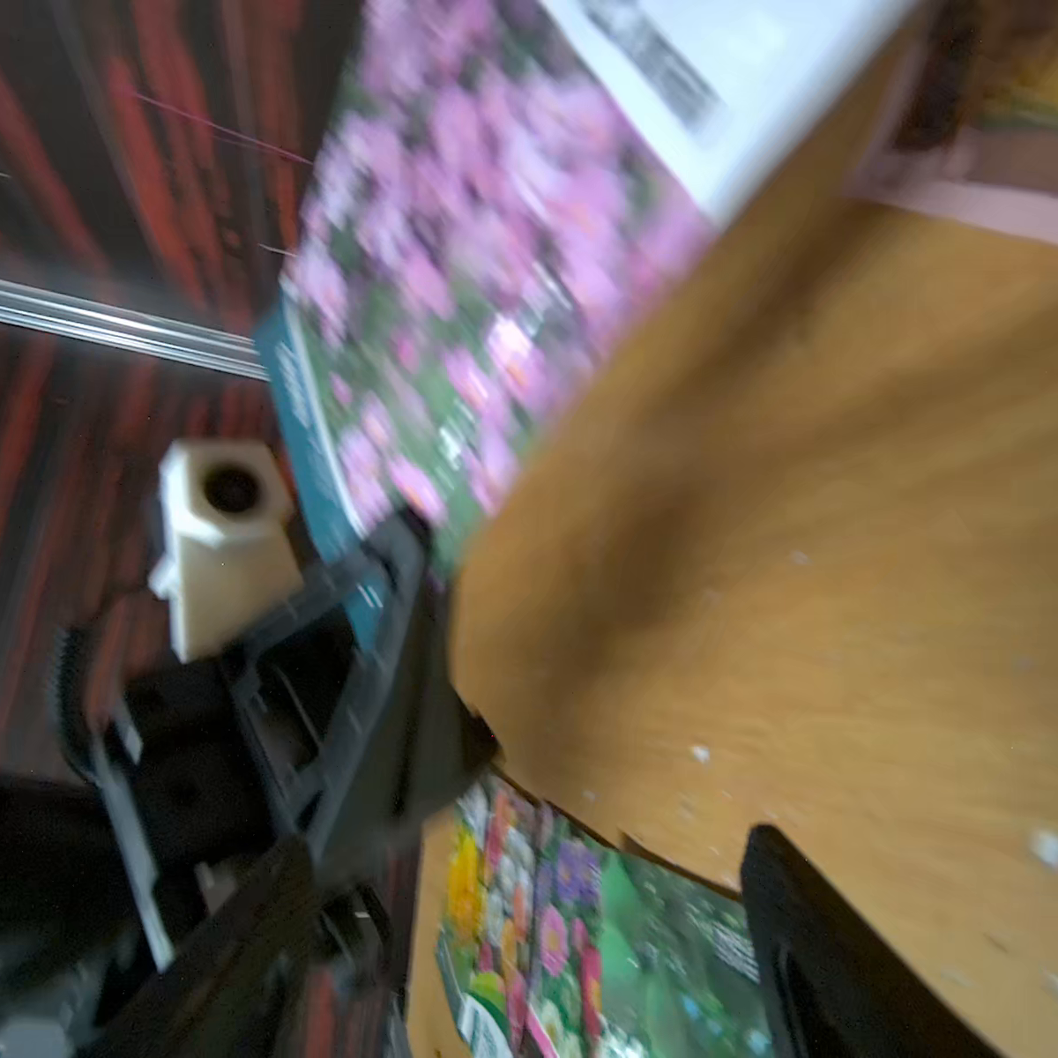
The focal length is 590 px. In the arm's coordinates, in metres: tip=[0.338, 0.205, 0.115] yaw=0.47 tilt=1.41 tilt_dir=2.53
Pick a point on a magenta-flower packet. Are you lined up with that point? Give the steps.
Magenta-flower packet: pixel (547, 148)
Going straight down, the gripper lands at: (1013, 887)
Error right in the image ≈ 0.047 m (as if seen from straight overhead; perspective puts the point's pixel left of the landing spot)
Error up in the image ≈ 0.113 m
Image right, in the arm's axes = (cos(yaw), sin(yaw)) = (cos(0.47), sin(0.47)) = (0.892, 0.453)
Image up, in the arm's axes = (-sin(yaw), cos(yaw)) = (-0.453, 0.892)
Move = error right · image right + error up · image up = 0.047 · (0.892, 0.453) + 0.113 · (-0.453, 0.892) = (-0.009, 0.122) m
Goal = tip + move = (0.338, 0.205) + (-0.009, 0.122) = (0.329, 0.327) m
Distance to move = √((-0.009)² + 0.122²) = 0.122 m
Lined up (within 0.02 m)? 0.122 ≥ 0.02, so no
